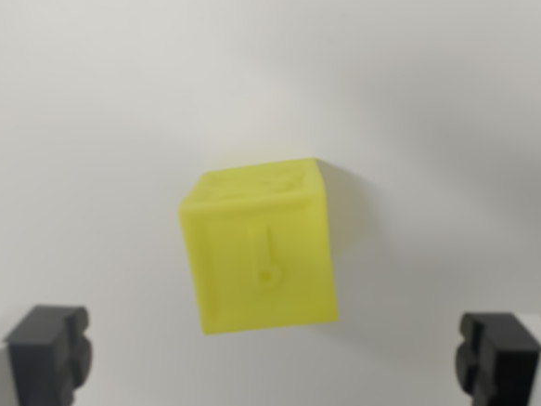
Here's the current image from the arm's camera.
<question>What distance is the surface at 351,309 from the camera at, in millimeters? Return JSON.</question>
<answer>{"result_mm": 237}</answer>
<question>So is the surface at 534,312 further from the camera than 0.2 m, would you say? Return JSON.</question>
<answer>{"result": true}</answer>
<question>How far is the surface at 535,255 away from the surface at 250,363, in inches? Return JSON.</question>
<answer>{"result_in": 6.0}</answer>
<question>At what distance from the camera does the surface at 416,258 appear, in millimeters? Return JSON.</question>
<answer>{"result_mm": 228}</answer>
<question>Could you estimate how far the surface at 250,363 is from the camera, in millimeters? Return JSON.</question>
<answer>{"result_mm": 246}</answer>
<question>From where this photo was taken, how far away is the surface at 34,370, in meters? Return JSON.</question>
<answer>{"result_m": 0.089}</answer>
